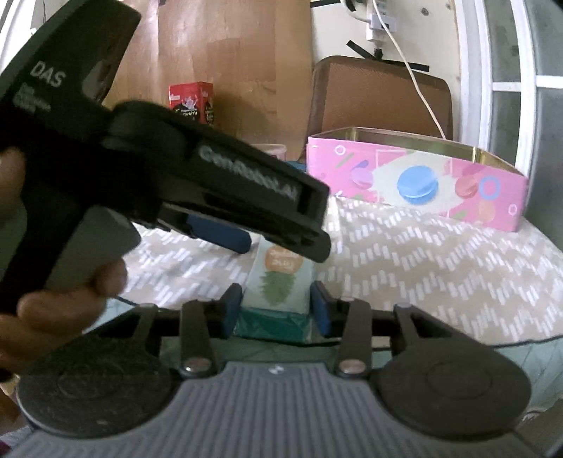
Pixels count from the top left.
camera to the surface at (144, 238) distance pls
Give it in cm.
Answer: Approximately 22.6 centimeters.
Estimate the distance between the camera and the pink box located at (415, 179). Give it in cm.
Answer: Approximately 26.4 centimeters.
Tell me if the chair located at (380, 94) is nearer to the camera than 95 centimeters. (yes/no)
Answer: Yes.
